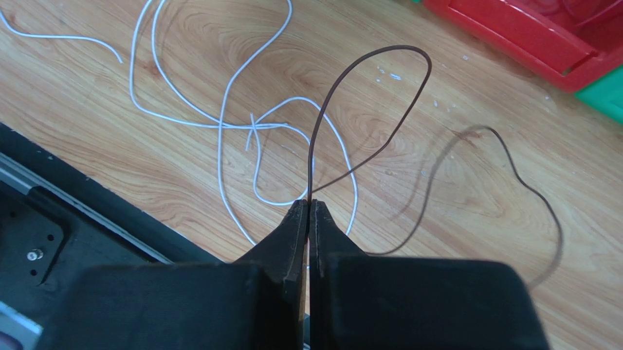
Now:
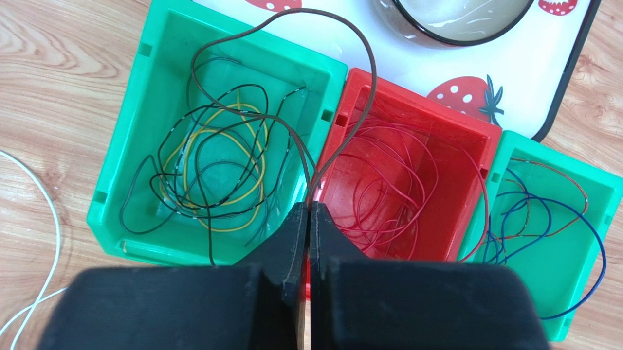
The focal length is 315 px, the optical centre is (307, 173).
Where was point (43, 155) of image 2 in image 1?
out of view
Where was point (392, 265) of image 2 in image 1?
on the gripper
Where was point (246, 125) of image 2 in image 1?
out of view
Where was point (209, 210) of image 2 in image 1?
out of view
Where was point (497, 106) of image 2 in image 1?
out of view
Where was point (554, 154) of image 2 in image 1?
out of view
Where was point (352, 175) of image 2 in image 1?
out of view
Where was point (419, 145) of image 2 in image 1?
out of view
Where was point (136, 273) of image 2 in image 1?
on the gripper
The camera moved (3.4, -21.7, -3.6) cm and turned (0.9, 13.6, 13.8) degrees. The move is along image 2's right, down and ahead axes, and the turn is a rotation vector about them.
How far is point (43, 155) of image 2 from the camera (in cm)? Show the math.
Match in image 1: out of view, so can't triangulate
Depth by eye ~ 24.3 cm
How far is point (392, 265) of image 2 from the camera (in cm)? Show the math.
Match in image 1: it moves with the camera, so can't triangulate
Depth by eye ~ 3.4 cm
